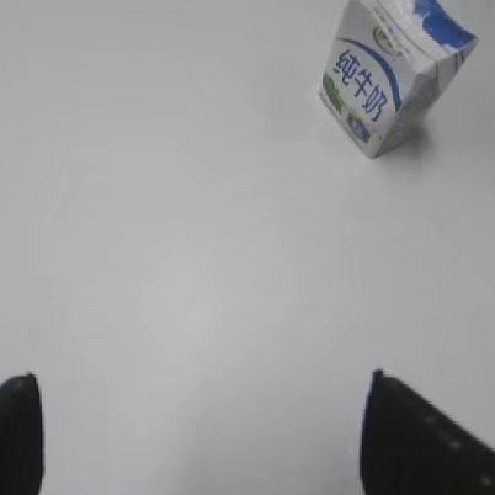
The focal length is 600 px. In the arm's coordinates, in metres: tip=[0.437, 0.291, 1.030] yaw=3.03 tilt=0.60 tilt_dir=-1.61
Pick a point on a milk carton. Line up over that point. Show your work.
Milk carton: at (400, 51)
Going straight down, the gripper lands at: (212, 406)
Offset right in the image ~ 0.098 m
Offset up in the image ~ 0.179 m
Image right, in the arm's axes = (cos(yaw), sin(yaw)) = (cos(3.03), sin(3.03)) = (-0.994, 0.111)
Image up, in the arm's axes = (-sin(yaw), cos(yaw)) = (-0.111, -0.994)
Move = offset right * image right + offset up * image up = 0.098 * (-0.994, 0.111) + 0.179 * (-0.111, -0.994) = (-0.117, -0.167) m
New position = tip + move = (0.437, 0.291) + (-0.117, -0.167) = (0.320, 0.124) m
Distance to move = sqrt((-0.117)**2 + (-0.167)**2) = 0.204 m
Lined up before the move (within 0.02 m)? 0.204 >= 0.02, so no
